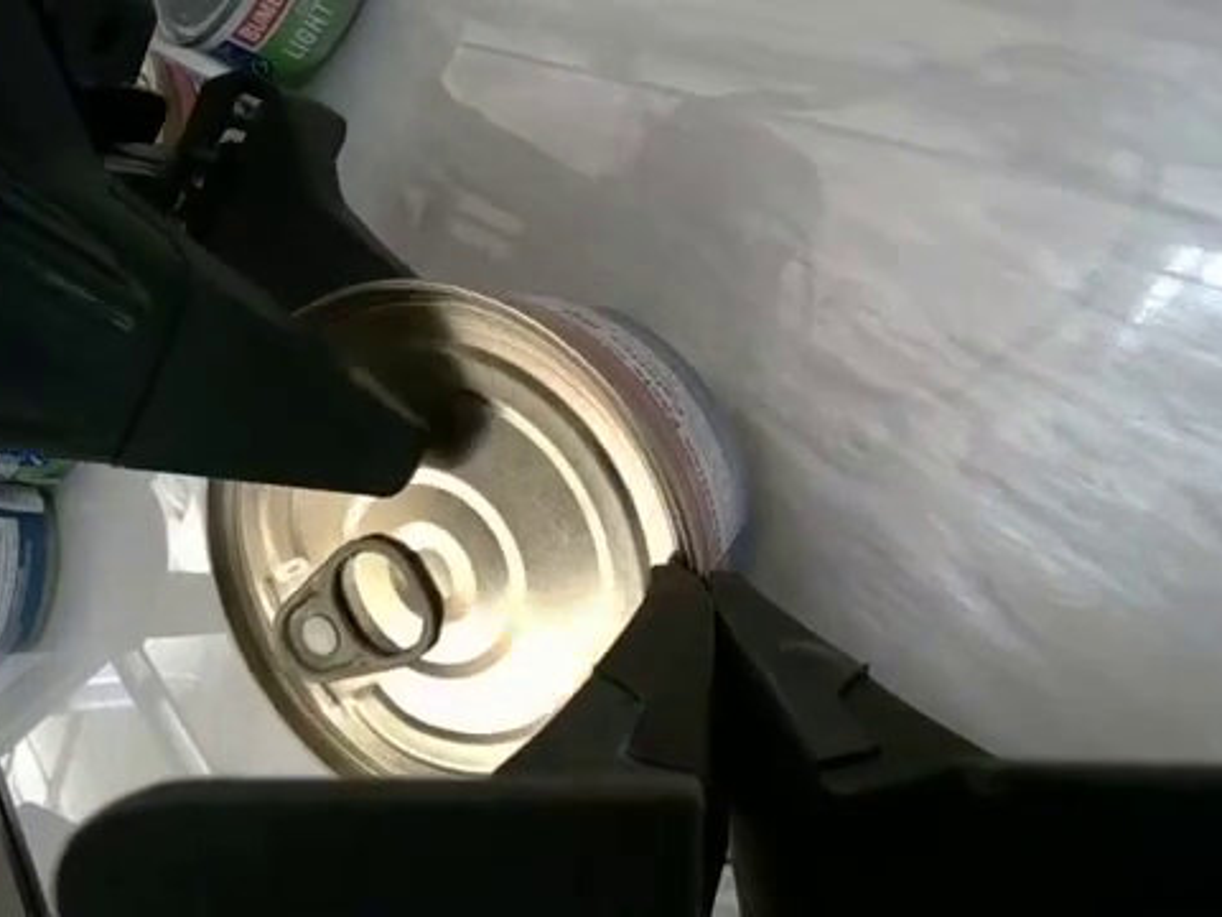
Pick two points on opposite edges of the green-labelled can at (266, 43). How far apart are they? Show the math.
Real span ≈ 5.1 cm
Edges: (171, 43), (337, 43)
Apparent span = 337 − 171 = 166 px
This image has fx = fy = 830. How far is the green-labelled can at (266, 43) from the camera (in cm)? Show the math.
Depth = focal length × real span ÷ apparent span = 830 × 5.1 ÷ 166 = 25.5 cm
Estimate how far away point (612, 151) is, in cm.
18.3
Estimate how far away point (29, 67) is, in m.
0.097
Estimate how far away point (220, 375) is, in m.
0.108
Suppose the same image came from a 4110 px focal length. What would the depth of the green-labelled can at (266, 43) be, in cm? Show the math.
Depth = focal length × real span ÷ apparent span = 4110 × 5.1 ÷ 166 = 126.3 cm
